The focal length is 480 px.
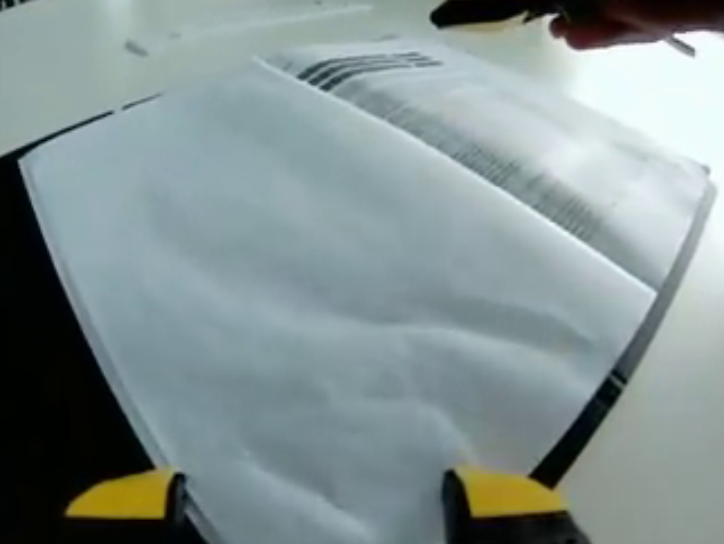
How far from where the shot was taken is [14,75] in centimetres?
33.9

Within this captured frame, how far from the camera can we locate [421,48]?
1.297 ft

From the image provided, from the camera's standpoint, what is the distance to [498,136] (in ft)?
0.869

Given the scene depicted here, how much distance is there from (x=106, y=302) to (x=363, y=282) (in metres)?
0.099

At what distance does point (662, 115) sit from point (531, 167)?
0.267 metres

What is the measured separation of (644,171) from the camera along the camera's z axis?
0.854 ft

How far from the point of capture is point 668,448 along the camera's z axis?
14.0 cm

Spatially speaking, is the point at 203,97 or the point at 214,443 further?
the point at 203,97

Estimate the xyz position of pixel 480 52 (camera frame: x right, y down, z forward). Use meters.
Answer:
(0.121, -0.214, 0.423)

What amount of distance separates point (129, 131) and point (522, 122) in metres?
0.247

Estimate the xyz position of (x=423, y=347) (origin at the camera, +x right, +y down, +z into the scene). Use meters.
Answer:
(0.021, 0.025, 0.159)

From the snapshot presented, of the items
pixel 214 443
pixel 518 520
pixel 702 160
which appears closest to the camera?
pixel 518 520

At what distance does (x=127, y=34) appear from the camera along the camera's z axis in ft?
1.361

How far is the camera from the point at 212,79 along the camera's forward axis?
0.995 ft

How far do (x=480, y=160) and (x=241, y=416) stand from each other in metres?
0.177

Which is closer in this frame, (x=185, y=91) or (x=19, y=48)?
(x=185, y=91)

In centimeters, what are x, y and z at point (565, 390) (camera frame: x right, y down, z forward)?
(7.1, 4.0, 14.9)

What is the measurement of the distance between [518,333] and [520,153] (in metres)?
0.128

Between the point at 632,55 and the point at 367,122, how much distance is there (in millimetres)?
544

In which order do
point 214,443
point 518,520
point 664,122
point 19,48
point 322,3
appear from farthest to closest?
point 322,3, point 19,48, point 664,122, point 214,443, point 518,520

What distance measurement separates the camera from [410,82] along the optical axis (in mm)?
308

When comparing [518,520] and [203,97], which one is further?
[203,97]

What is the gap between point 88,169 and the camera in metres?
0.223
